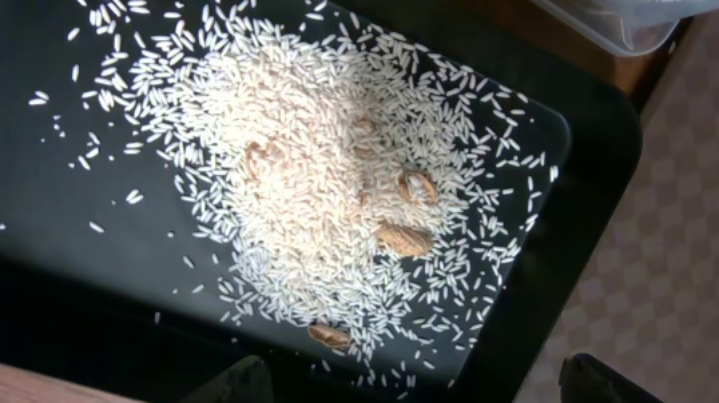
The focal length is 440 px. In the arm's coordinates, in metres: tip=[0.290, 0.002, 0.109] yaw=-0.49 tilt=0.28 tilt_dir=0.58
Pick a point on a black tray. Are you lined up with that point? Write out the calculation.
Black tray: pixel (70, 330)
Spot straight below the gripper: (378, 246)
Offset right in the image ~ -0.132 m
Offset up in the image ~ -0.031 m
Image right, in the arm's axes = (cos(yaw), sin(yaw)) = (cos(-0.49), sin(-0.49)) = (0.882, -0.471)
Image up, in the arm's axes = (-sin(yaw), cos(yaw)) = (0.471, 0.882)
Move = offset right * image right + offset up * image up = -0.132 * (0.882, -0.471) + (-0.031) * (0.471, 0.882) = (-0.131, 0.035) m
Goal = tip + move = (0.290, 0.002) + (-0.131, 0.035) = (0.159, 0.037) m
Length of the move = sqrt((-0.131)**2 + 0.035**2) = 0.136 m
Lined up (within 0.02 m)? 0.136 >= 0.02, so no
